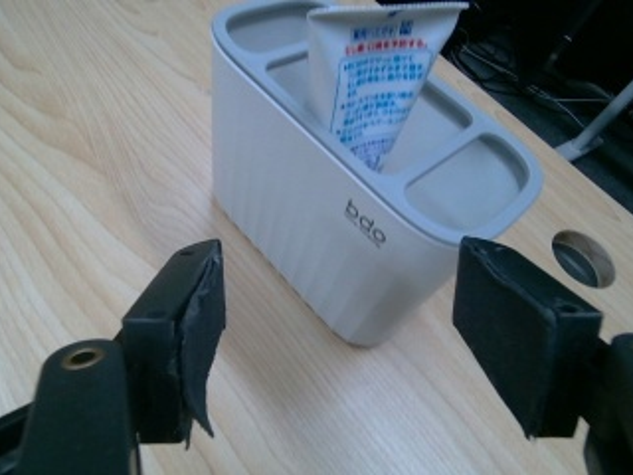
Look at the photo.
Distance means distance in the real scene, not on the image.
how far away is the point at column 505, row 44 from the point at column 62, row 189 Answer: 218.5 cm
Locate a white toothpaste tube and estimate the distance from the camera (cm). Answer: column 376, row 80, 15.5 cm
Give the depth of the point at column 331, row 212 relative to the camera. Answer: 17.9 cm
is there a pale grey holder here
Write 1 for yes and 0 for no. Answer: 1
